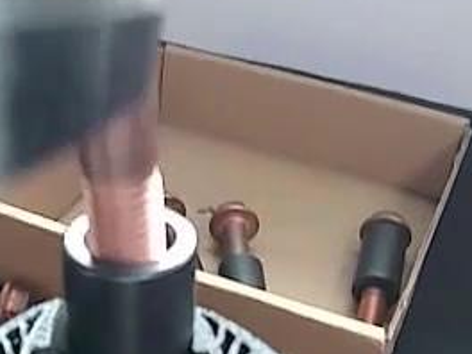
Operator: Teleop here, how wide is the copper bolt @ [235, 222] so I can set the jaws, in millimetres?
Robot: approx. 20 millimetres
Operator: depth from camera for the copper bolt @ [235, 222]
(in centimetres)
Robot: approx. 33.0 centimetres
